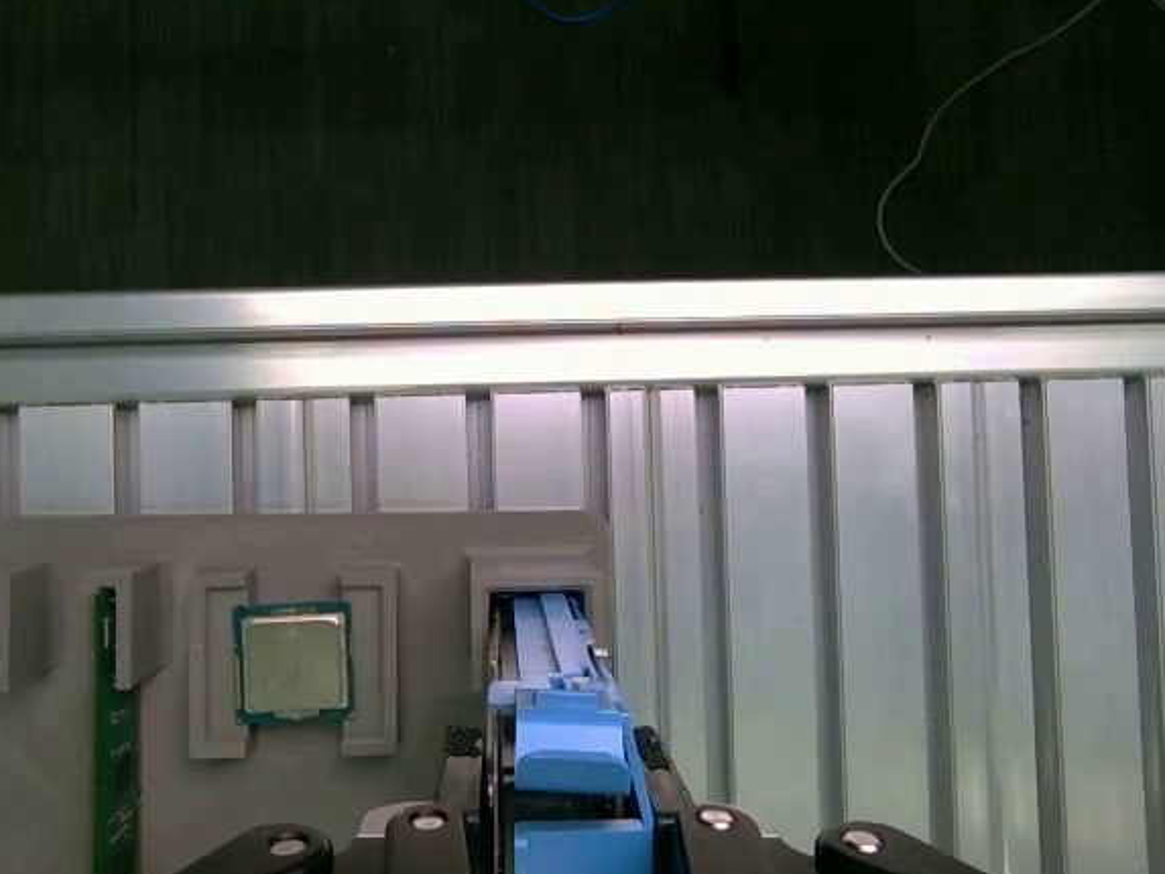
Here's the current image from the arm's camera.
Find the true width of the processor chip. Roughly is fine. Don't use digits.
Three centimetres.
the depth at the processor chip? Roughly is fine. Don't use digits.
Twenty-five centimetres.
